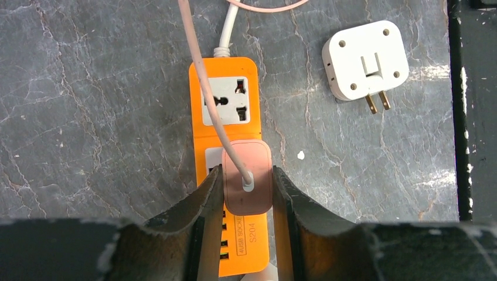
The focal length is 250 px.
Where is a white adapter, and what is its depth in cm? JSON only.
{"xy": [364, 58], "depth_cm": 20.7}
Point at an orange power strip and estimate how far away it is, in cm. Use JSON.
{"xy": [244, 257], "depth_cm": 18.6}
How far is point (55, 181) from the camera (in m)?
0.20
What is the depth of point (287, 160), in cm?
21.9
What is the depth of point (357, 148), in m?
0.23
